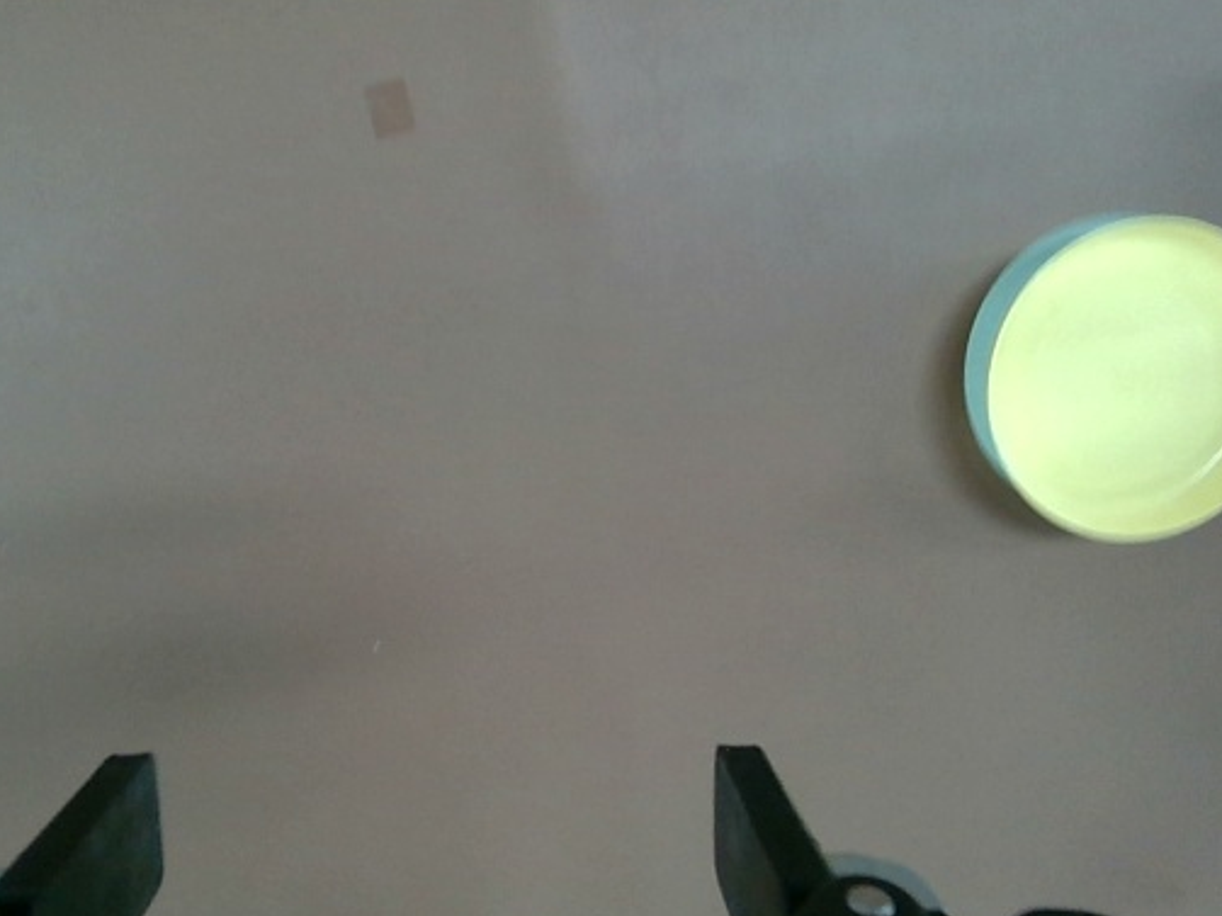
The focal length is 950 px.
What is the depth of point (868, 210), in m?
0.552
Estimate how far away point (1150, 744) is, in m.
0.604
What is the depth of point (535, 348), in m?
0.553
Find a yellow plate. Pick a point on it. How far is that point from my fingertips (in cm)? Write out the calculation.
Where the fingertips would meet: pixel (441, 767), depth ≈ 16.4 cm
Yellow plate: pixel (1128, 389), depth ≈ 56.7 cm
Forward = object depth − fingertip depth = 56.7 − 16.4 = 40.3 cm
Right of the fingertips ≈ 39.2 cm
Down from the fingertips ≈ -7.5 cm
Total distance = √(forward² + right² + down²) = √(40.3² + 39.2² + (-7.5)²) = 56.7 cm
